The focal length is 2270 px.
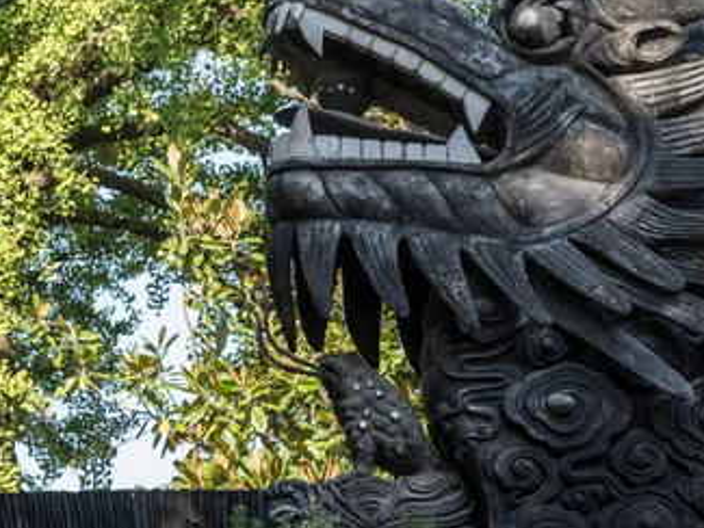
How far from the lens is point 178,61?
57.1ft

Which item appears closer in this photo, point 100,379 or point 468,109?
point 468,109

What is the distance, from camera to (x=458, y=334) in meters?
6.57

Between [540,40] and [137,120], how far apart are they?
1201 cm

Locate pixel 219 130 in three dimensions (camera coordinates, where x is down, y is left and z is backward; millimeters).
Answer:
(-1028, 1019, -17536)

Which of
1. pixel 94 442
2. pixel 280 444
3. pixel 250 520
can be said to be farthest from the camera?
pixel 94 442

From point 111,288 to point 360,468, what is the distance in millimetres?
13830

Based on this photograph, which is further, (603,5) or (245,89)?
(245,89)

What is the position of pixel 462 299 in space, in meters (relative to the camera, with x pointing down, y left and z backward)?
(0.10, -0.31, -6.43)

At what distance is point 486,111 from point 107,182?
42.8 feet

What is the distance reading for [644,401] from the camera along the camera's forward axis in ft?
21.3

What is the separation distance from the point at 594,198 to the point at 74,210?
12690 mm

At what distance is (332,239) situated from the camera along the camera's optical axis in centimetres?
650

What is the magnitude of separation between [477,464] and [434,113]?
1.14 m

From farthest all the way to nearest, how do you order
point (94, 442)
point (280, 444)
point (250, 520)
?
point (94, 442), point (280, 444), point (250, 520)

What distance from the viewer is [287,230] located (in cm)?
657

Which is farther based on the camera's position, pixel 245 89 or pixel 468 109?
pixel 245 89

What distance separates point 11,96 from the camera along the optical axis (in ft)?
57.9

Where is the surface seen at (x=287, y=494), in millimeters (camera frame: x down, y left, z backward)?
(644, 181, -6374)

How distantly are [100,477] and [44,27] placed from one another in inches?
201

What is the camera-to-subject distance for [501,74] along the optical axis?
6.74 metres

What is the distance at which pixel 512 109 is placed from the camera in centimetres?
669

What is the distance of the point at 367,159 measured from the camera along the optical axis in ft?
21.6
